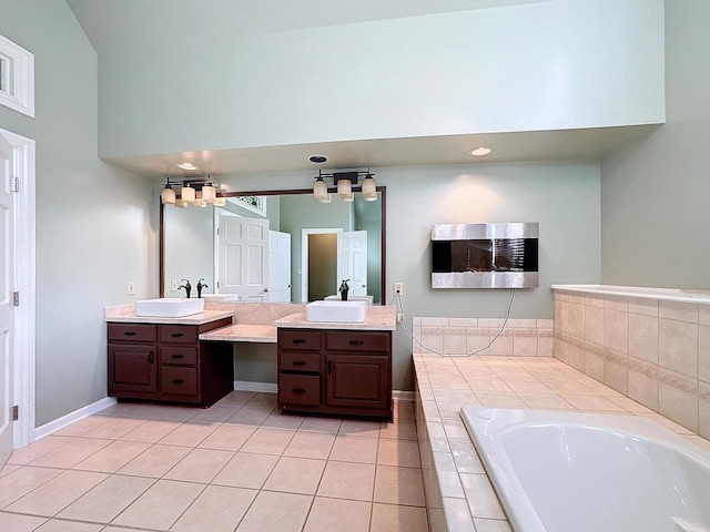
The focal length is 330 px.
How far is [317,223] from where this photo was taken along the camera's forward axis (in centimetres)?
304

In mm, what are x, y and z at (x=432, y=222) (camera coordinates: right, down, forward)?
(664, -378, 2869)

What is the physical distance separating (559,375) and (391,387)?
1.18 m

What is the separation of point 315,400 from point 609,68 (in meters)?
2.95

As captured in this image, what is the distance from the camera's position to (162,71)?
251 cm

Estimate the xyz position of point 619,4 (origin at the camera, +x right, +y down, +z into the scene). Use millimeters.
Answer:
(1592, -1572, 2004)

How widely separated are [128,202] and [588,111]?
3.66 metres

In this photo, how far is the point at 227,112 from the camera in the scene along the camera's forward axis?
2.43 m

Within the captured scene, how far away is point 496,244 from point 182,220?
2949 millimetres

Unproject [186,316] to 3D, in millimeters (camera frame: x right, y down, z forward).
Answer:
(-1458, 438, 2889)

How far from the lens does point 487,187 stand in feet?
9.20

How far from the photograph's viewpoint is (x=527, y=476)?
134 centimetres

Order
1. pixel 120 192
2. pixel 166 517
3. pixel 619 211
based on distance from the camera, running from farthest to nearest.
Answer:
pixel 120 192 > pixel 619 211 > pixel 166 517

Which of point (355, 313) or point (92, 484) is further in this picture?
point (355, 313)

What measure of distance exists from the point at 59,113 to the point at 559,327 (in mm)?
4113

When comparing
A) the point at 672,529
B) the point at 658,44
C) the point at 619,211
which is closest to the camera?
the point at 672,529

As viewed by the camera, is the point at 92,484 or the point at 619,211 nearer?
the point at 92,484

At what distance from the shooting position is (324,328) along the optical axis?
2.51 m

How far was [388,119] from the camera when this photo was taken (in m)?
2.25

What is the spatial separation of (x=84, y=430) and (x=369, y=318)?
2243 millimetres

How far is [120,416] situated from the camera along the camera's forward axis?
266cm

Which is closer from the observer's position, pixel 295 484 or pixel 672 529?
pixel 672 529

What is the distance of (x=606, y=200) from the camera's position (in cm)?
259
